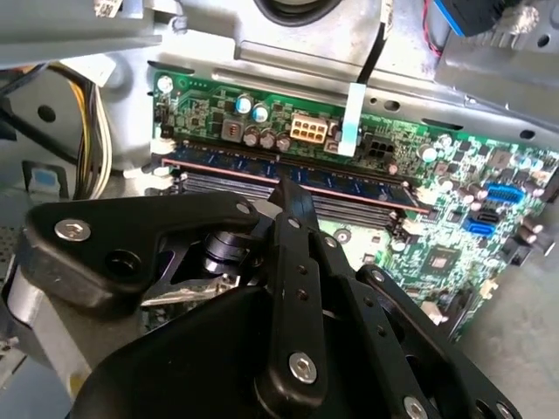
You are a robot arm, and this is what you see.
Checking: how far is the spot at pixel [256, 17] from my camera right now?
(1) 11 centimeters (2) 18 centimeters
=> 2
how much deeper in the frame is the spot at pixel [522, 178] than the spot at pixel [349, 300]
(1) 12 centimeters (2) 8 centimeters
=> 1
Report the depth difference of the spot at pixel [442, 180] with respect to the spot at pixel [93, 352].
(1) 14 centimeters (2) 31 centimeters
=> 1
